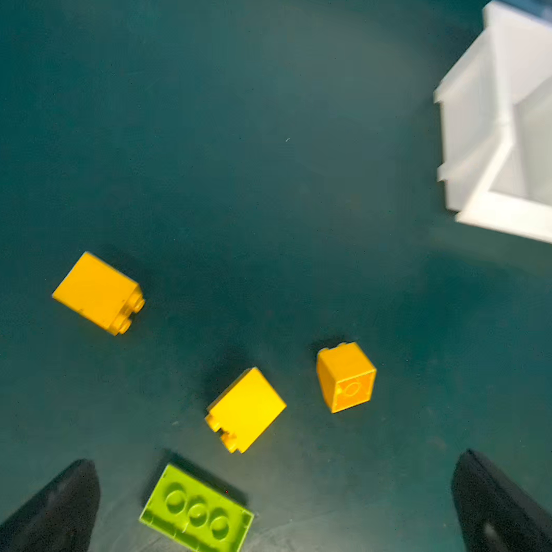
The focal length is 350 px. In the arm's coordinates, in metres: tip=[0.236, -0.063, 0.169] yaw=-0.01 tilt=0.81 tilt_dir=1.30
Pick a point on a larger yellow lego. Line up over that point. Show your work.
Larger yellow lego: pixel (245, 409)
Going straight down, the gripper lands at: (219, 405)
Error right in the image ≈ 0.015 m
Error up in the image ≈ -0.004 m
Image right, in the arm's axes = (cos(yaw), sin(yaw)) = (cos(-0.01), sin(-0.01)) = (1.000, -0.010)
Image up, in the arm's axes = (-sin(yaw), cos(yaw)) = (0.010, 1.000)
Move = error right × image right + error up × image up = 0.015 × (1.000, -0.010) + (-0.004) × (0.010, 1.000) = (0.015, -0.004) m
New position = tip + move = (0.236, -0.063) + (0.015, -0.004) = (0.251, -0.067) m
Distance to move = √(0.015² + (-0.004)²) = 0.016 m
Lined up before the move (within 0.02 m)? 0.016 < 0.02, so yes
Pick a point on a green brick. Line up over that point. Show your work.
Green brick: pixel (189, 511)
Going straight down, the gripper lands at: (219, 405)
Error right in the image ≈ -0.013 m
Error up in the image ≈ -0.058 m
Image right, in the arm's axes = (cos(yaw), sin(yaw)) = (cos(-0.01), sin(-0.01)) = (1.000, -0.010)
Image up, in the arm's axes = (-sin(yaw), cos(yaw)) = (0.010, 1.000)
Move = error right × image right + error up × image up = -0.013 × (1.000, -0.010) + (-0.058) × (0.010, 1.000) = (-0.014, -0.058) m
New position = tip + move = (0.236, -0.063) + (-0.014, -0.058) = (0.222, -0.121) m
Distance to move = √((-0.014)² + (-0.058)²) = 0.060 m
Lined up before the move (within 0.02 m)? 0.060 ≥ 0.02, so no
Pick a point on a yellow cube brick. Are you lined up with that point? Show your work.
Yellow cube brick: pixel (96, 290)
Going straight down, the gripper lands at: (219, 405)
Error right in the image ≈ -0.079 m
Error up in the image ≈ 0.063 m
Image right, in the arm's axes = (cos(yaw), sin(yaw)) = (cos(-0.01), sin(-0.01)) = (1.000, -0.010)
Image up, in the arm's axes = (-sin(yaw), cos(yaw)) = (0.010, 1.000)
Move = error right × image right + error up × image up = -0.079 × (1.000, -0.010) + 0.063 × (0.010, 1.000) = (-0.078, 0.064) m
New position = tip + move = (0.236, -0.063) + (-0.078, 0.064) = (0.158, 0.001) m
Distance to move = √((-0.078)² + 0.064²) = 0.101 m
Lined up (within 0.02 m)? 0.101 ≥ 0.02, so no
